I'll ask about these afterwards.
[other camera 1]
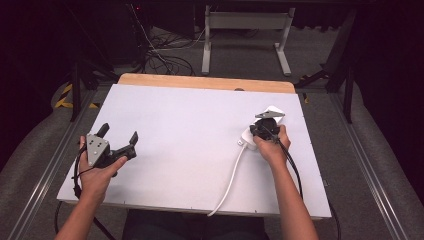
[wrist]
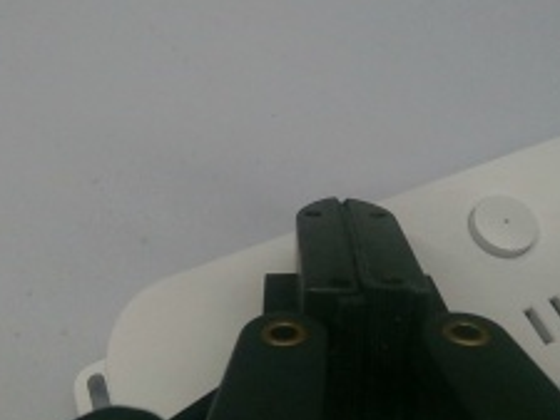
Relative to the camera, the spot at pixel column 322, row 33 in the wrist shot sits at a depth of 20.3 cm.
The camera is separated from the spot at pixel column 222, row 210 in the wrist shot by 16.0 cm.
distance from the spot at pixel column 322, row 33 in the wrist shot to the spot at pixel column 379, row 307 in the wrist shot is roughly 15.1 cm
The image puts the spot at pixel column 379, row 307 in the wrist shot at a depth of 7.5 cm.
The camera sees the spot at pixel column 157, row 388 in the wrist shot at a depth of 10.3 cm.
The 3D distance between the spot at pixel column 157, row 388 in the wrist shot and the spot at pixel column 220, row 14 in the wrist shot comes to 15.1 cm.
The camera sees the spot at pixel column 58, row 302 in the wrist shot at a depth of 14.3 cm.
